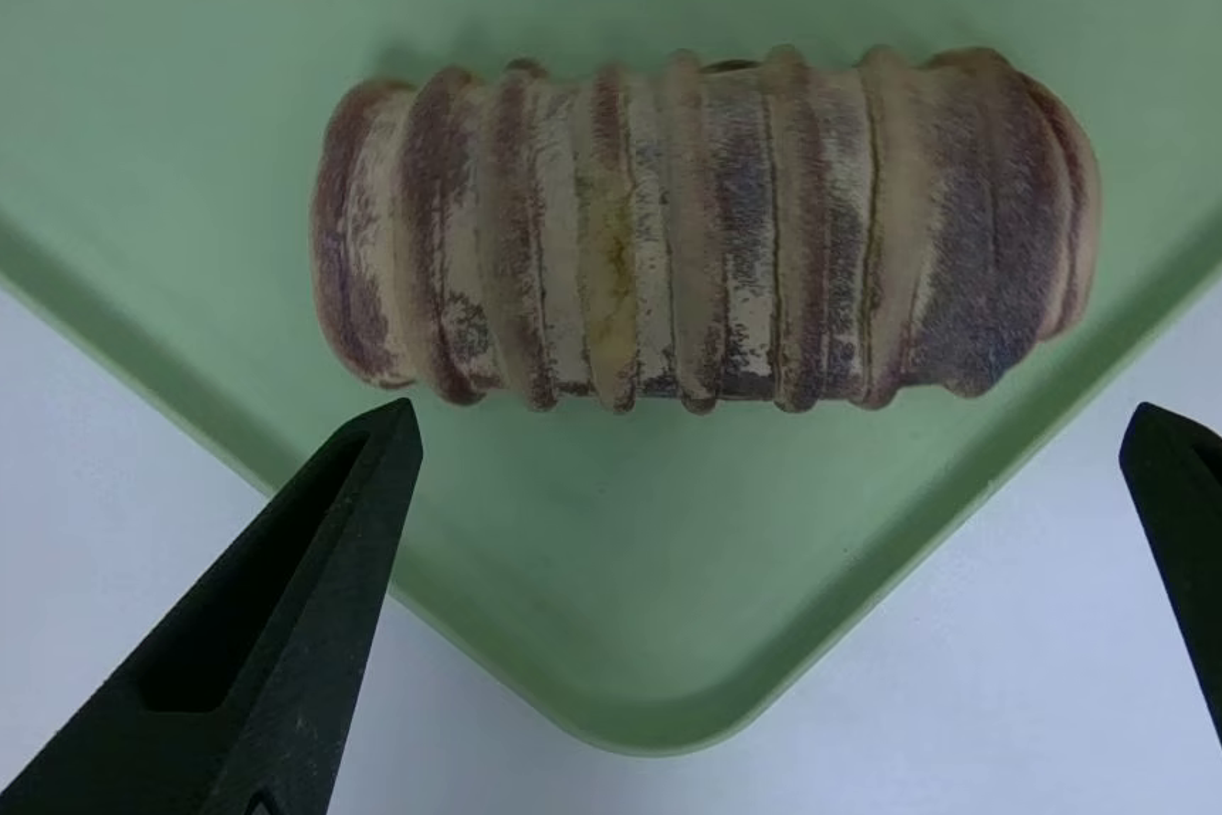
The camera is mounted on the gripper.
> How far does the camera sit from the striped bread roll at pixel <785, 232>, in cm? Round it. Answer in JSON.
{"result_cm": 16}
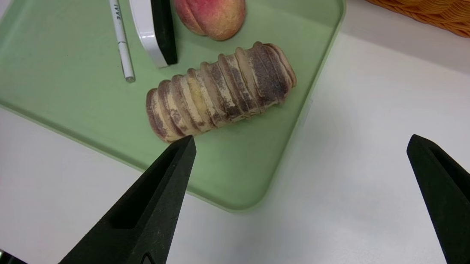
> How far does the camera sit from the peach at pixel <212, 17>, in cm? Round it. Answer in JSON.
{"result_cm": 27}
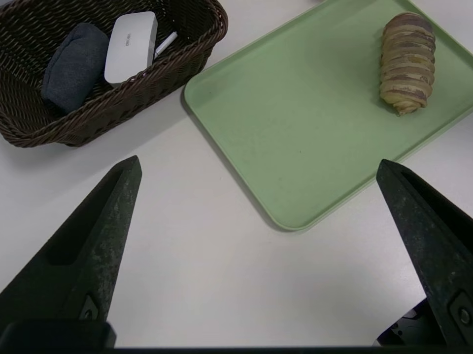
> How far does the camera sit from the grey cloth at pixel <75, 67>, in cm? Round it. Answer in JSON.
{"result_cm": 42}
